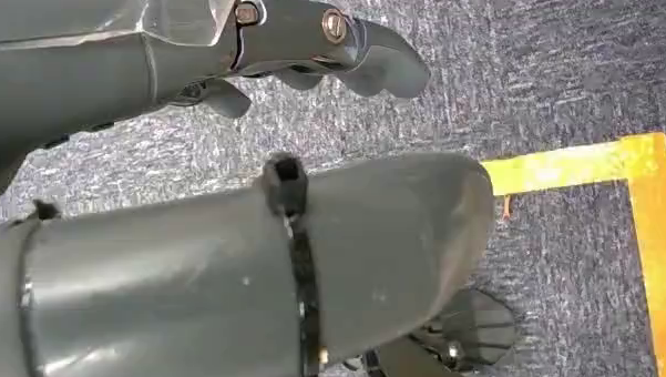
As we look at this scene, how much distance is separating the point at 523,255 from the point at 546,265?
0.027 meters

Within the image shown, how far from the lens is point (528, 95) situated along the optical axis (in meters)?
0.579

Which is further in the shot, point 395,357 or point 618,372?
point 618,372

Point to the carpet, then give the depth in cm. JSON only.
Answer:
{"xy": [584, 38], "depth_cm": 55.9}

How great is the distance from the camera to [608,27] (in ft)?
1.803

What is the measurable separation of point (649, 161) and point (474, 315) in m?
0.257

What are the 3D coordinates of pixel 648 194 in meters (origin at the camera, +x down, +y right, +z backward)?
(0.007, 0.342, -0.528)

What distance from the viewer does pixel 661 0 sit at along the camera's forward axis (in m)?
0.532

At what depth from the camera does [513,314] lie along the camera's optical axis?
0.573m

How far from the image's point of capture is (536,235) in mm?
568

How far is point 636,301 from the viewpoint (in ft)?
1.736

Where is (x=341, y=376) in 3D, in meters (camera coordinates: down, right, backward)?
(0.267, 0.012, -0.664)

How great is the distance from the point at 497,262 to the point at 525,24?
0.286m

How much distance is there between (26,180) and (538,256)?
917 millimetres

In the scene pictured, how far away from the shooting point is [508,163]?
1.910 ft

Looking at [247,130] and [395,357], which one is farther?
[247,130]

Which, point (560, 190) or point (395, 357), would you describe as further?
point (560, 190)

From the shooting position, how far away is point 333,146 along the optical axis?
26.40 inches
